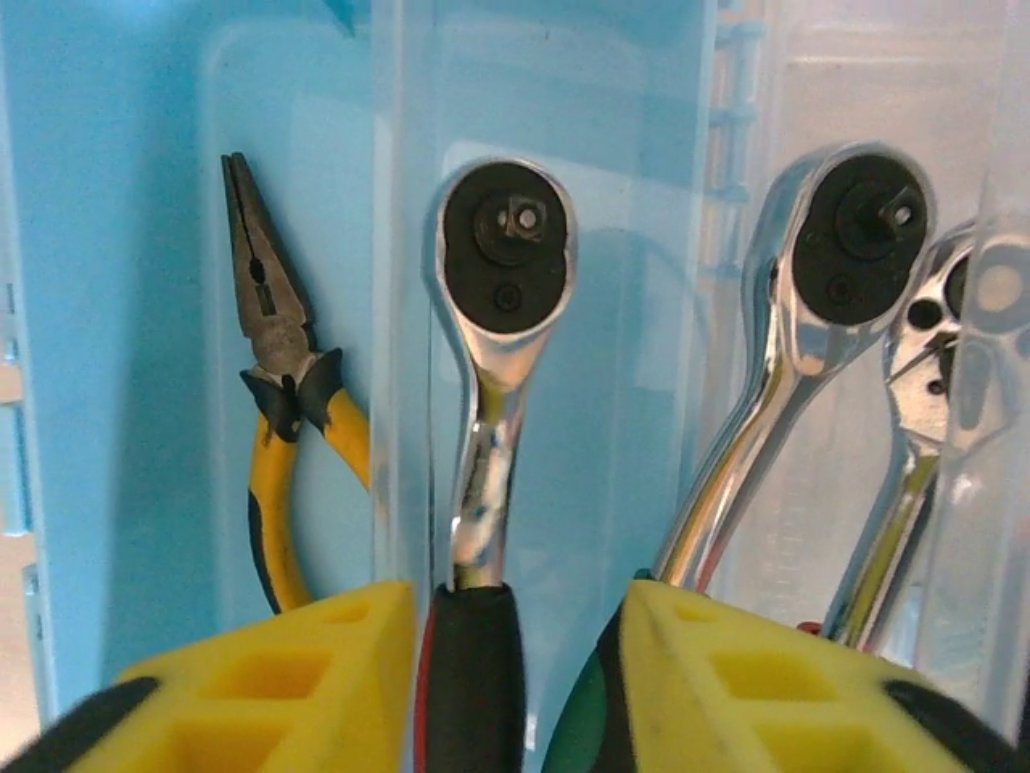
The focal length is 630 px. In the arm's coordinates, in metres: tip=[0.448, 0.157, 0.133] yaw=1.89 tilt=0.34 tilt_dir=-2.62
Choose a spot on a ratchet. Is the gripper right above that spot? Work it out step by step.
Ratchet: at (491, 371)
Spot straight below the gripper: (544, 446)
Gap right in the picture ≈ -0.007 m
Gap up in the picture ≈ 0.034 m
Picture right, in the arm's axes = (cos(yaw), sin(yaw)) = (cos(1.89), sin(1.89)) = (-0.314, 0.949)
Picture up, in the arm's axes = (-sin(yaw), cos(yaw)) = (-0.949, -0.314)
Move = gap right × picture right + gap up × picture up = -0.007 × (-0.314, 0.949) + 0.034 × (-0.949, -0.314) = (-0.030, -0.017) m
New position = tip + move = (0.448, 0.157) + (-0.030, -0.017) = (0.418, 0.140) m
Distance to move = √((-0.030)² + (-0.017)²) = 0.034 m
Lined up (within 0.02 m)? 0.034 ≥ 0.02, so no
